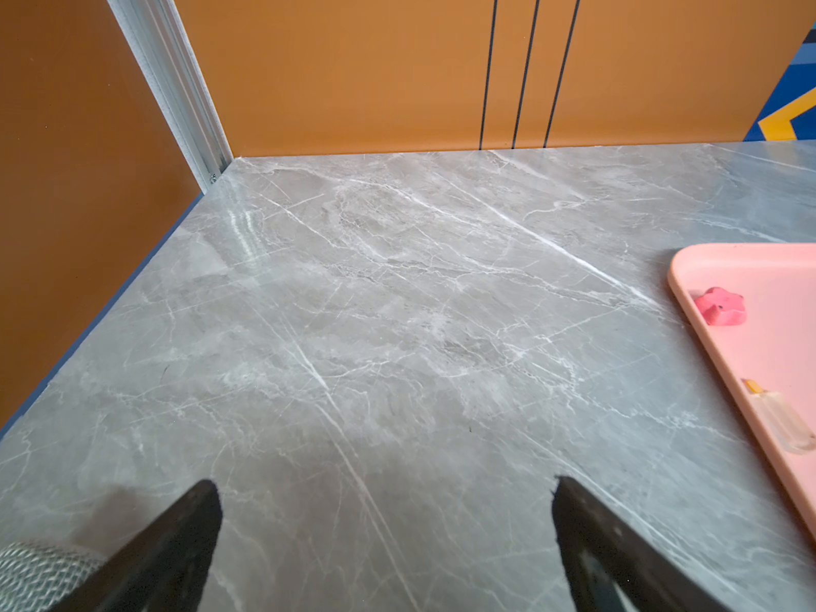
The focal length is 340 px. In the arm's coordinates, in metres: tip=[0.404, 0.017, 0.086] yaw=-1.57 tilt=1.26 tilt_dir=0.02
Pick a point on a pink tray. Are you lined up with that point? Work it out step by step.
Pink tray: pixel (782, 353)
Where the gripper would land if lowered straight down: (398, 557)
Offset right in the picture ≈ 0.209 m
Offset up in the picture ≈ 0.082 m
Picture right, in the arm's axes = (cos(yaw), sin(yaw)) = (cos(-1.57), sin(-1.57)) = (0.001, -1.000)
Picture up, in the arm's axes = (-sin(yaw), cos(yaw)) = (1.000, 0.001)
Move = offset right × picture right + offset up × picture up = 0.209 × (0.001, -1.000) + 0.082 × (1.000, 0.001) = (0.082, -0.209) m
New position = tip + move = (0.404, 0.017) + (0.082, -0.209) = (0.486, -0.192) m
Distance to move = √(0.082² + (-0.209)²) = 0.225 m
Lined up (within 0.02 m)? 0.225 ≥ 0.02, so no
